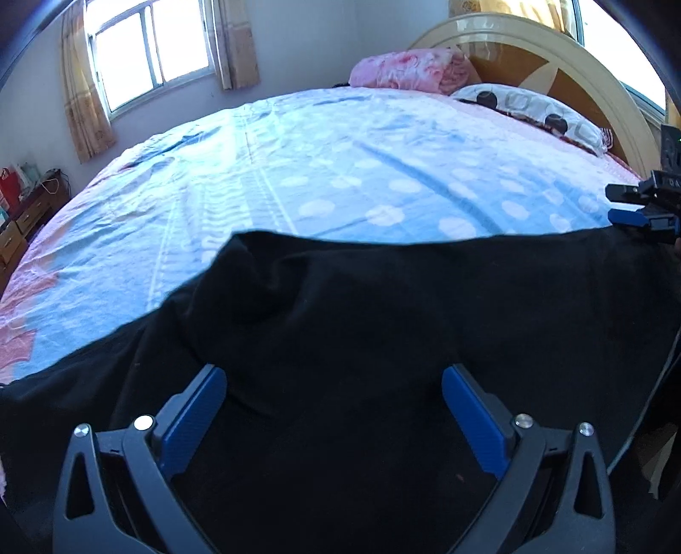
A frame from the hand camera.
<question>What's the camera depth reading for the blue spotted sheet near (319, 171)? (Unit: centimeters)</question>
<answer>27.1 centimetres.</answer>
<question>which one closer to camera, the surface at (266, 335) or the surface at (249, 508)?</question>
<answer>The surface at (249, 508).</answer>
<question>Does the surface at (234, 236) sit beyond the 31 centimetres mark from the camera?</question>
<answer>Nope.</answer>
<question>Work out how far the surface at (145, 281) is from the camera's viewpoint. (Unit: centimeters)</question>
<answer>17.7 centimetres.</answer>
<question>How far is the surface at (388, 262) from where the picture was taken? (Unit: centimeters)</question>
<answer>14.3 centimetres.</answer>
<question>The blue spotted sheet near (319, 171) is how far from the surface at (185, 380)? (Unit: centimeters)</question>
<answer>25.1 centimetres.</answer>
